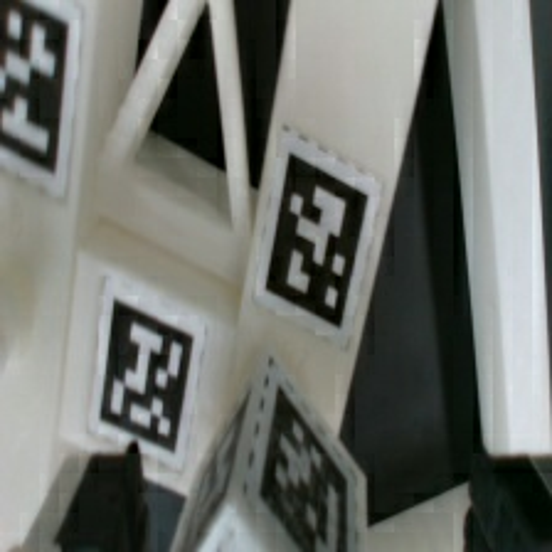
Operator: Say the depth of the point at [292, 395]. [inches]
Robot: 3.4 in from the camera.
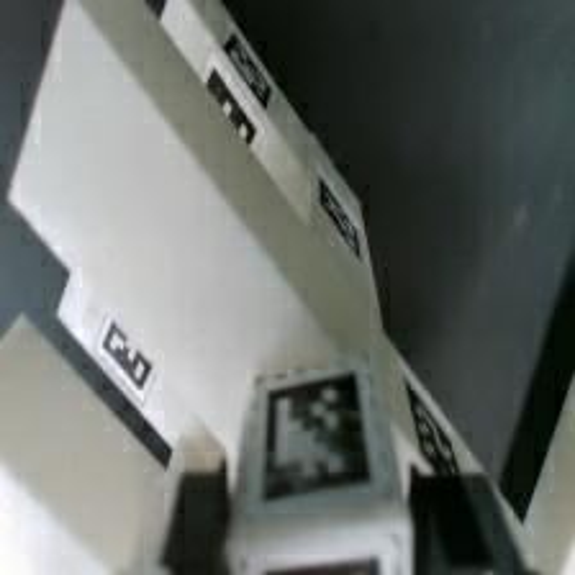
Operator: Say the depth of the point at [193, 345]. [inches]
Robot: 3.7 in from the camera.
